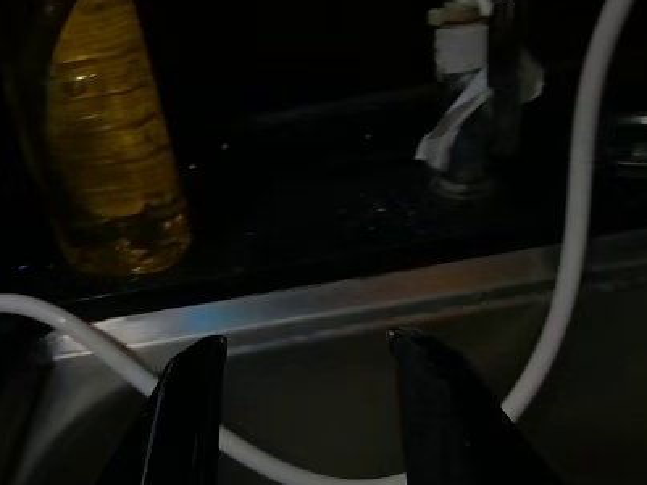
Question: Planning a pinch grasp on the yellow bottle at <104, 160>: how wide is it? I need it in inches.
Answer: 2.8in.

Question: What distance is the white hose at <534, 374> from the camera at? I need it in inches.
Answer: 13.2in.

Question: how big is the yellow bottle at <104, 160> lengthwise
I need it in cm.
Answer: 13.9cm.

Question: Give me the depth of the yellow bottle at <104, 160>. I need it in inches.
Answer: 14.0in.

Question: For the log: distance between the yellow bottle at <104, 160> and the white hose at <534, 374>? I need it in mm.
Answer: 254mm.

